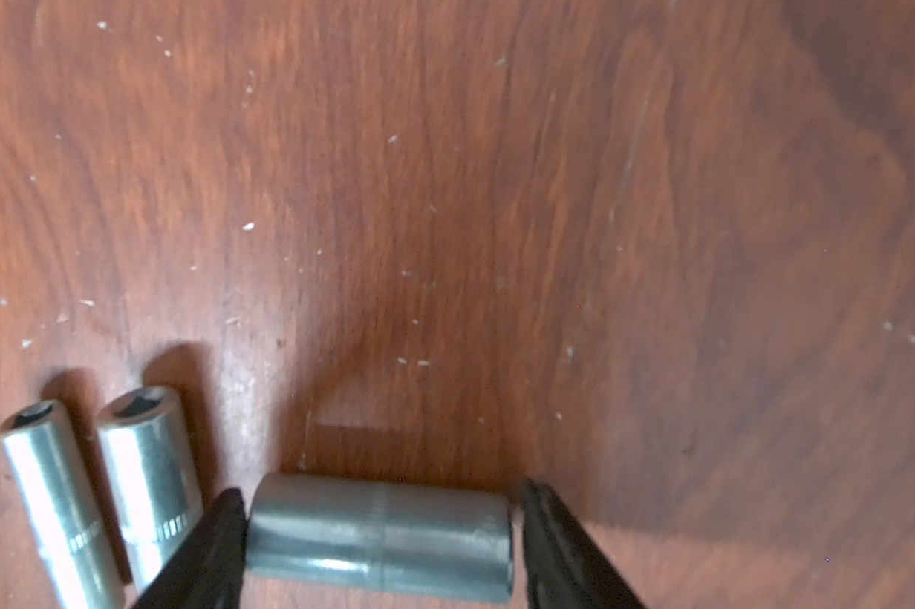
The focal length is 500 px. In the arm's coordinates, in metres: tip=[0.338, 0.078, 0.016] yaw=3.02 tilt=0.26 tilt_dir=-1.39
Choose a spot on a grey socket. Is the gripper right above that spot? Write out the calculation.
Grey socket: at (378, 536)
Spot straight below the gripper: (398, 521)
Offset right in the picture ≈ -0.003 m
Offset up in the picture ≈ 0.003 m
Picture right, in the arm's axes = (cos(yaw), sin(yaw)) = (cos(3.02), sin(3.02)) = (-0.993, 0.121)
Picture up, in the arm's axes = (-sin(yaw), cos(yaw)) = (-0.121, -0.993)
Move = offset right × picture right + offset up × picture up = -0.003 × (-0.993, 0.121) + 0.003 × (-0.121, -0.993) = (0.003, -0.003) m
Target = tip + move = (0.338, 0.078) + (0.003, -0.003) = (0.341, 0.075) m
Length of the move = √(0.003² + (-0.003)²) = 0.004 m
Lined up (within 0.02 m)? 0.004 < 0.02, so yes
